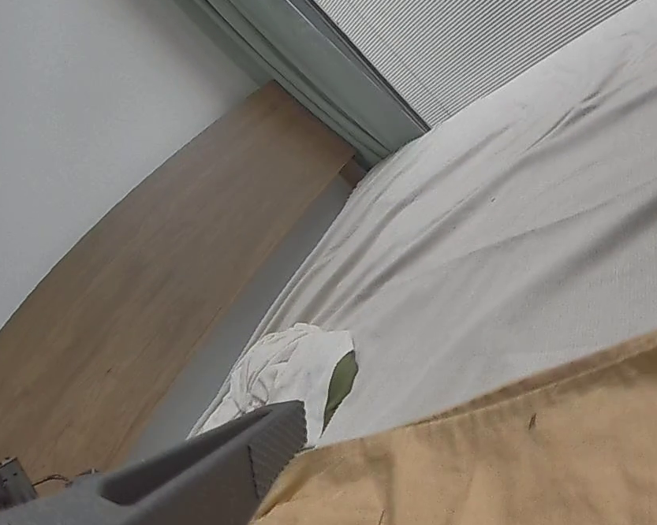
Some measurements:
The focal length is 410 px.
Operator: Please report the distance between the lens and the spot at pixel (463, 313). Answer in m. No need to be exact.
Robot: 0.39
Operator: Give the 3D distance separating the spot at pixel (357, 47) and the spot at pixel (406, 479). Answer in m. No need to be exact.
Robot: 1.28
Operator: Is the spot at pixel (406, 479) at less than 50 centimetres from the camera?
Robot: yes
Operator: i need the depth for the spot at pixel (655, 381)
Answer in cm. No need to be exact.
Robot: 17
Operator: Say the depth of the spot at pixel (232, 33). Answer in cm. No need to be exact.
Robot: 128
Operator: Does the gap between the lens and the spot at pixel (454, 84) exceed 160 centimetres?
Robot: no
